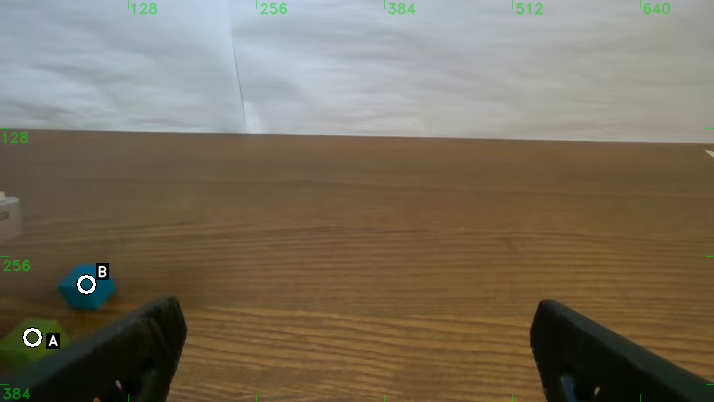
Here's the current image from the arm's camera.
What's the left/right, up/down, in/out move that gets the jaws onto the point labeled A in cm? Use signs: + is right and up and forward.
(-23.2, -13.2, 10.5)
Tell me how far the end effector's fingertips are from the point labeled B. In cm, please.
31.2
